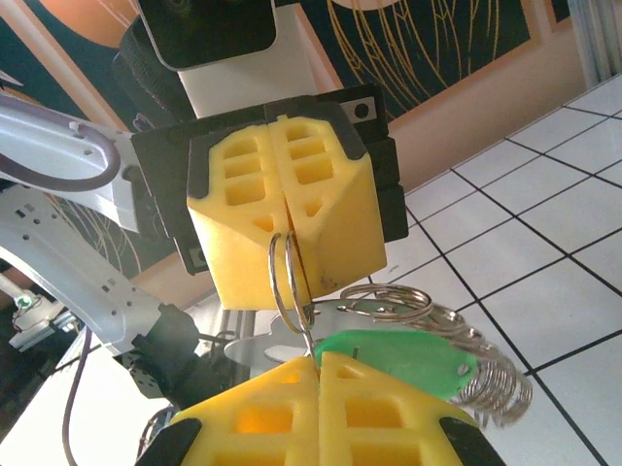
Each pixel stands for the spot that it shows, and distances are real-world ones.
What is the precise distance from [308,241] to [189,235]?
0.299 ft

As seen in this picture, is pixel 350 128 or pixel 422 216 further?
pixel 422 216

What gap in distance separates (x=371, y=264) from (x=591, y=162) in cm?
51.8

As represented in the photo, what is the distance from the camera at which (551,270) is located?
0.386 meters

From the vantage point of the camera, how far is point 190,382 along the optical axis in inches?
18.14

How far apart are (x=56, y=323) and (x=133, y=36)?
1.274m

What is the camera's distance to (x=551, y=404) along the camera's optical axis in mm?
291

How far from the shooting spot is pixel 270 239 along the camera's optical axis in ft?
0.286

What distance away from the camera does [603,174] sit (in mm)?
453

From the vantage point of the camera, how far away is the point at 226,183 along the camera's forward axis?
104 mm

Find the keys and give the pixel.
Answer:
[398,359]

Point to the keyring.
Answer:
[288,276]

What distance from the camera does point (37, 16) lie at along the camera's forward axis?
1.876 ft

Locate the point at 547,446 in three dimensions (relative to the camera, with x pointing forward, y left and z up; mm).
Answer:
(271, -169, -149)

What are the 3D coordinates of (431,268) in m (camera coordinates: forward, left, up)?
(0.486, -0.154, -0.040)

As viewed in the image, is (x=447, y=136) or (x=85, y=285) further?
(x=447, y=136)

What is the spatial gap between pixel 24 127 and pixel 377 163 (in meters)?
0.268

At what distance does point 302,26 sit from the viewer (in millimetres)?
604
